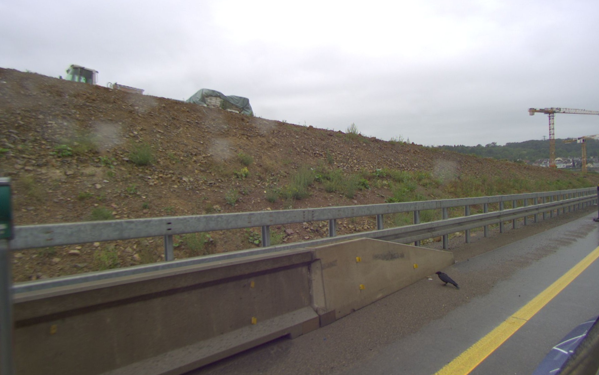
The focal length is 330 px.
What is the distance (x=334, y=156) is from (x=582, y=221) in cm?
1013

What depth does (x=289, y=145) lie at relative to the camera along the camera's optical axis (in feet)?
50.6

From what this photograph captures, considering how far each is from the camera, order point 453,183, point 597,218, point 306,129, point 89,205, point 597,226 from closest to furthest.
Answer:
point 89,205 → point 597,226 → point 597,218 → point 306,129 → point 453,183

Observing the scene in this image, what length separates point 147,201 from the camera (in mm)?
7727

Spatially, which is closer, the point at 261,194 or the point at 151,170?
the point at 151,170

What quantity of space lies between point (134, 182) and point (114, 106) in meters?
4.73

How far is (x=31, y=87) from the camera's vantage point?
10.3 m

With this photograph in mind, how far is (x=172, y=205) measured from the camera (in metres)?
8.07

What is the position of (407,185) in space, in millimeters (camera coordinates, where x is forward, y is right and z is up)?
(16193, 5239, 94)

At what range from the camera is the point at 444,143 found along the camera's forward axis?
29590 mm

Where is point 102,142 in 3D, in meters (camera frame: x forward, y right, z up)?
(9.41, -5.61, 1.23)

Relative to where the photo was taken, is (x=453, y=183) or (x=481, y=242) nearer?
(x=481, y=242)

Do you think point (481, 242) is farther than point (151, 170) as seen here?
No

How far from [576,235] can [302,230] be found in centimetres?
770

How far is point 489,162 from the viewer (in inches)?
1304

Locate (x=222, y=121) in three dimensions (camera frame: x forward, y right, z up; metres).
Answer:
(14.53, -3.40, 2.77)

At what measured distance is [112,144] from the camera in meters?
9.58

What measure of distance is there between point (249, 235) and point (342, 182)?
664cm

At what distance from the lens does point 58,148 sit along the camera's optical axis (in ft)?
27.5

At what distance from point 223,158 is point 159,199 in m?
3.86

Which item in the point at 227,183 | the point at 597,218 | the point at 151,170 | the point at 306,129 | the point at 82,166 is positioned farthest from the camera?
the point at 306,129

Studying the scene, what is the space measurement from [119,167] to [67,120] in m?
2.56

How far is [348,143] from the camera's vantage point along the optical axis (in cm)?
1896
